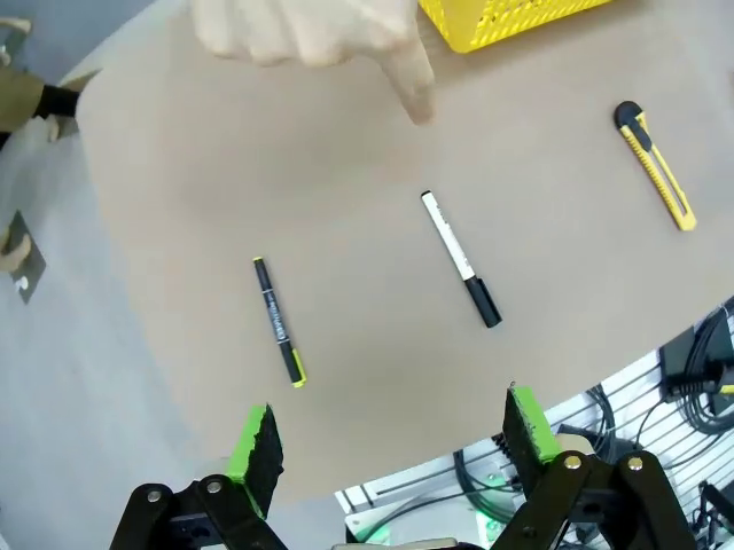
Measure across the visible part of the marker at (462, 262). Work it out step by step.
True size: about 13.6 cm
Edges: (426, 192), (495, 324)
Apparent size = sqrt((495 - 426)^2 + (324 - 192)^2) = 149 px
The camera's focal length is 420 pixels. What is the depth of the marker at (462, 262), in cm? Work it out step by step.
Distance from the camera = focal length * true size / apparent size = 420 * 13.6 / 149 = 38.3 cm
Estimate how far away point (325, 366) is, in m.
0.400
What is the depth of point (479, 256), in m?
0.372
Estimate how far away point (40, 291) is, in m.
1.495
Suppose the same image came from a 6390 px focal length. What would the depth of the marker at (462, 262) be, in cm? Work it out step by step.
Distance from the camera = focal length * true size / apparent size = 6390 * 13.6 / 149 = 583.2 cm
